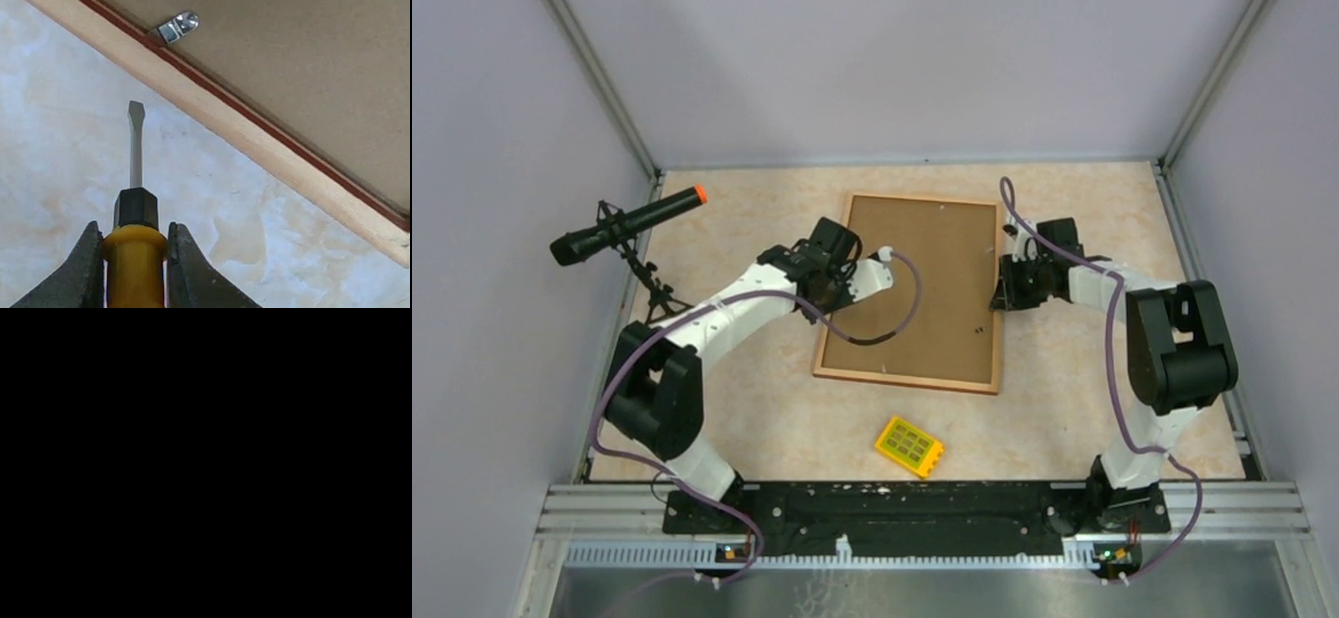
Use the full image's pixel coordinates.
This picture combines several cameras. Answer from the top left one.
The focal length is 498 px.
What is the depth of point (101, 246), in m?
0.124
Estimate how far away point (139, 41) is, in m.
0.196
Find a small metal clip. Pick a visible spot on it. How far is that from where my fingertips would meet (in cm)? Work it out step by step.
Where the fingertips would meet: at (140, 236), depth ≈ 14.9 cm
Small metal clip: at (177, 25), depth ≈ 19.5 cm
Ahead = object depth - fingertip depth = 19.5 - 14.9 = 4.6 cm
Right of the fingertips ≈ 1.5 cm
Down from the fingertips ≈ -7.7 cm
Straight-line distance = sqrt(ahead^2 + right^2 + down^2) = sqrt(4.6^2 + 1.5^2 + (-7.7)^2) = 9.1 cm
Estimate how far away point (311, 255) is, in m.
0.241
